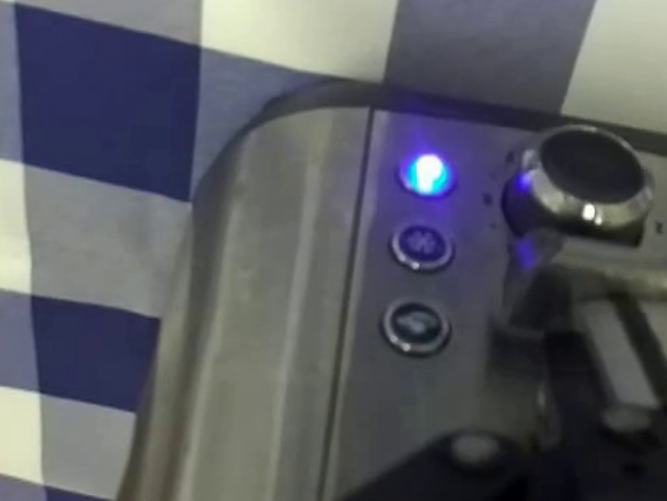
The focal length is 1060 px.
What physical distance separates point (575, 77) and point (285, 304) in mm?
89

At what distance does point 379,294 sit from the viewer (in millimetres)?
182

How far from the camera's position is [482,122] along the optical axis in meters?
0.21

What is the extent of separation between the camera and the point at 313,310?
180 millimetres

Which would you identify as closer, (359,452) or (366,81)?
(359,452)

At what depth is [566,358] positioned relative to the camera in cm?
16.4

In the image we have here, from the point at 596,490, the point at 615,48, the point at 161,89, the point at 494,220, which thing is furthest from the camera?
the point at 161,89

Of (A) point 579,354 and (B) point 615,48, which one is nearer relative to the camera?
(A) point 579,354

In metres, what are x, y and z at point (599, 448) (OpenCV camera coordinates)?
(0.031, 0.023, 0.122)

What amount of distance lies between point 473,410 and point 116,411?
0.18m

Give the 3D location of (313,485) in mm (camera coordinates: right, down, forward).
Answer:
(-3, 35, 159)

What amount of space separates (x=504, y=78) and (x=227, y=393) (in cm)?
9.9

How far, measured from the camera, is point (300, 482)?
159mm

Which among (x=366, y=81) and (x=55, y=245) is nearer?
(x=366, y=81)

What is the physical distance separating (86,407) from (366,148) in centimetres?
15.6

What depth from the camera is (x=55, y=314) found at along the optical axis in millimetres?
297

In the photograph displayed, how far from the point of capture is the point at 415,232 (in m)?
0.19

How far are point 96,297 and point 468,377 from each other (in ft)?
0.48

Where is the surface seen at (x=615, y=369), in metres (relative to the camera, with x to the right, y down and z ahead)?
(0.039, 0.016, 0.142)

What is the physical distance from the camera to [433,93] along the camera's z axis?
0.767ft

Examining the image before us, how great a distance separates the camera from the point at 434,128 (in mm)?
208

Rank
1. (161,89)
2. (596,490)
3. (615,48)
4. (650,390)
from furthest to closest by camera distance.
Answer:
1. (161,89)
2. (615,48)
3. (650,390)
4. (596,490)
